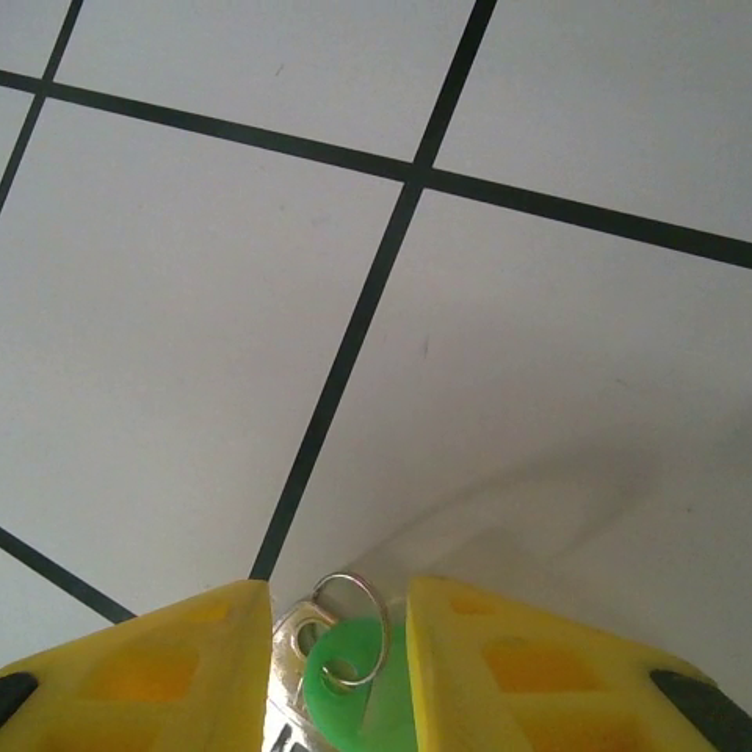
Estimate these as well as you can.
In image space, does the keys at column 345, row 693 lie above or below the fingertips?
Below
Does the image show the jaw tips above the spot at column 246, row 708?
Yep
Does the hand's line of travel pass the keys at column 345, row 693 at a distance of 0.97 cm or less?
Nope
